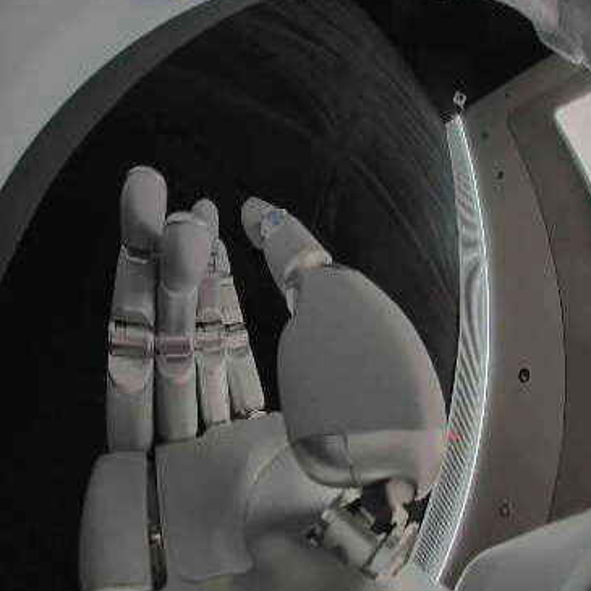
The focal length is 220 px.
Looking at this photo, is the point at (416,154) or the point at (407,185) farther from where the picture was taken? -> point at (416,154)
Work out how far the point at (431,261) is from the camera's viewpoint. In metres, please. Round it. Digits only. -> 1.2
Depth check: is the point at (350,106) in front of the point at (384,88) from the camera's point of view? -> Yes
If I drew a straight line from the point at (350,106) to the point at (405,109), how long would it be (metres)? Round it. Digits only. -> 0.9
